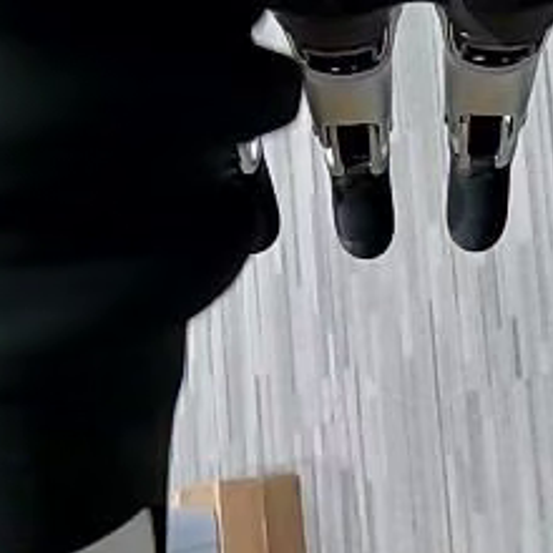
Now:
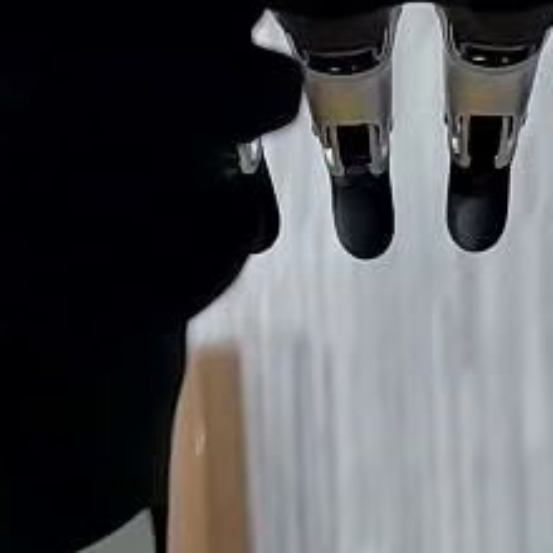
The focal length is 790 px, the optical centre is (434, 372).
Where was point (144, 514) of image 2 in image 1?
on the gripper
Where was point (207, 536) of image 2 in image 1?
out of view
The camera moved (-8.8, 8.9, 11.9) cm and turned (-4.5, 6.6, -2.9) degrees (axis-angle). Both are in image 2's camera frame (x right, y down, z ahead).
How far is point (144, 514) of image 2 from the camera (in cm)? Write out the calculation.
Same point in image 1: it moves with the camera, so can't triangulate
Estimated depth ≈ 7.5 cm
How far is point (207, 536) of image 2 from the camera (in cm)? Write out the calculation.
Same point in image 1: out of view, so can't triangulate
Estimated depth ≈ 100.1 cm
